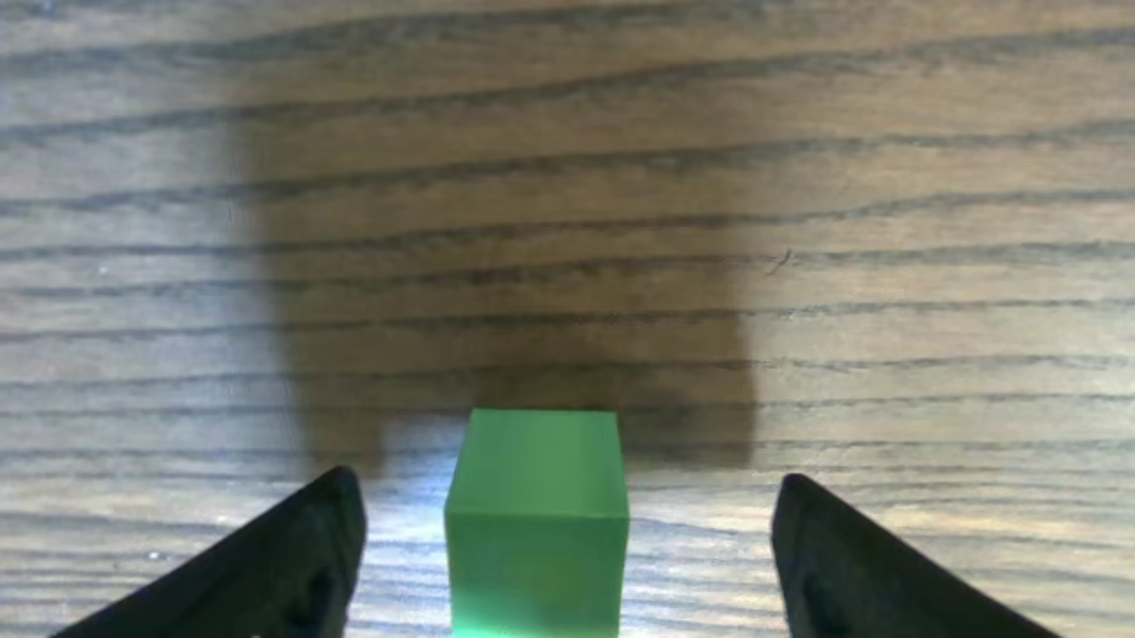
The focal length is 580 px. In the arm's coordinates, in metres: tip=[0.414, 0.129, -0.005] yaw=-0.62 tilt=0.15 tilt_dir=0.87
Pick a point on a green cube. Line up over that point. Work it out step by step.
Green cube: pixel (538, 505)
Spot straight below the gripper: (566, 503)
Gap right in the picture ≈ -0.004 m
Gap up in the picture ≈ 0.011 m
Picture right, in the arm's axes = (cos(yaw), sin(yaw)) = (cos(-0.62), sin(-0.62)) = (0.814, -0.581)
Picture up, in the arm's axes = (-sin(yaw), cos(yaw)) = (0.581, 0.814)
Move = gap right × picture right + gap up × picture up = -0.004 × (0.814, -0.581) + 0.011 × (0.581, 0.814) = (0.003, 0.011) m
Goal = tip + move = (0.414, 0.129) + (0.003, 0.011) = (0.417, 0.140) m
Distance to move = √(0.003² + 0.011²) = 0.011 m
Lined up before moving (within 0.02 m)? 0.011 < 0.02, so yes
